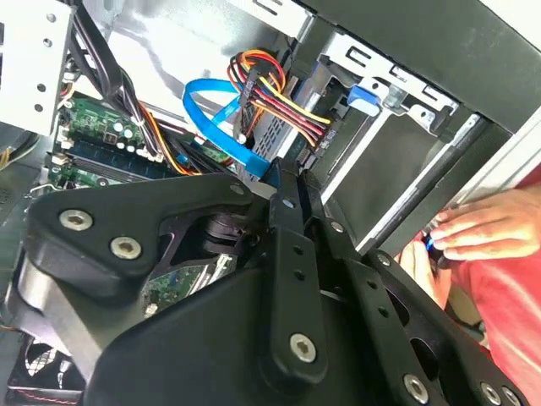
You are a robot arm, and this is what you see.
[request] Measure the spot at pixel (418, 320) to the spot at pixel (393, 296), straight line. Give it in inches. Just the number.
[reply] 0.4
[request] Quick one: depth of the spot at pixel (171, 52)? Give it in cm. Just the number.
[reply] 29.7
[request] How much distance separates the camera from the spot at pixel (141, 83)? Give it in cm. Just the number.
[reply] 30.9
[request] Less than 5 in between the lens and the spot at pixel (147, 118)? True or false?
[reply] false
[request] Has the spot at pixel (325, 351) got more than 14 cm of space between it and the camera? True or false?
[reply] false
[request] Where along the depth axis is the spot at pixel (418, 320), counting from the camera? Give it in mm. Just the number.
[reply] 104
